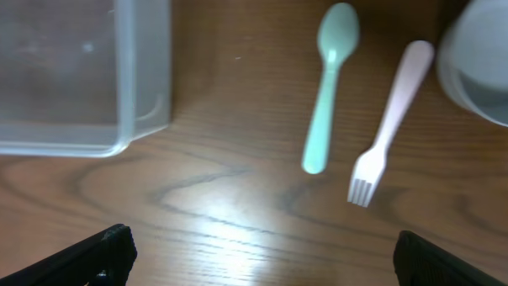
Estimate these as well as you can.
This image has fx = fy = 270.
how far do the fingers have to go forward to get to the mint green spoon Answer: About 19.6 cm.
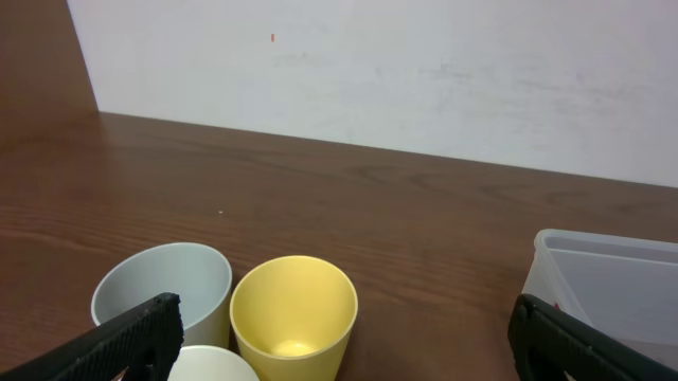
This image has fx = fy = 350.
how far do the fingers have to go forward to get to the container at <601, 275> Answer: About 14.8 cm.
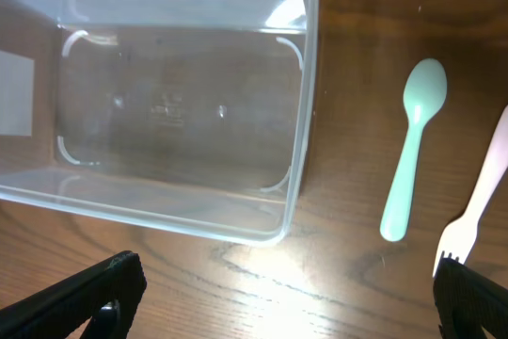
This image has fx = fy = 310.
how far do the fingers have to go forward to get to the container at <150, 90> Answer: About 24.6 cm.
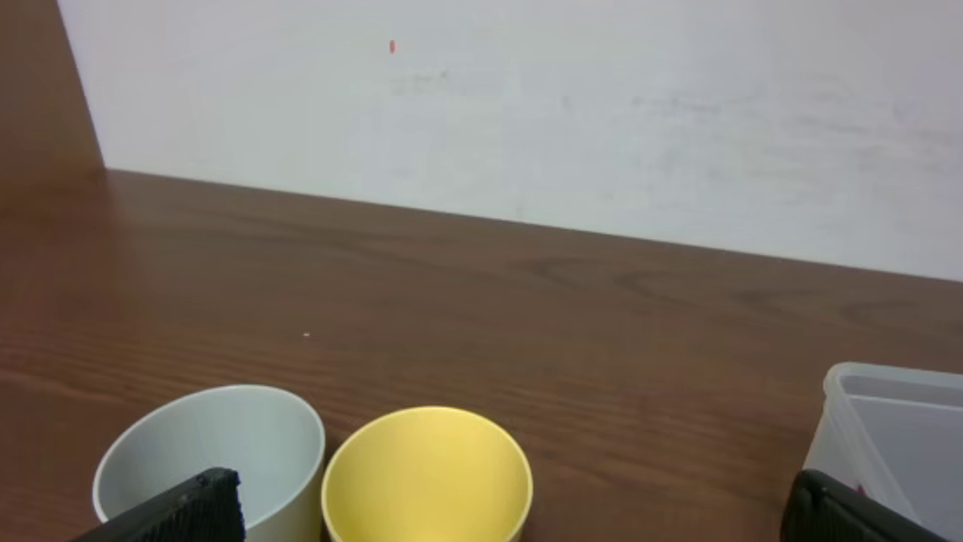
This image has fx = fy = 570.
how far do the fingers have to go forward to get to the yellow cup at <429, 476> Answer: About 12.5 cm.
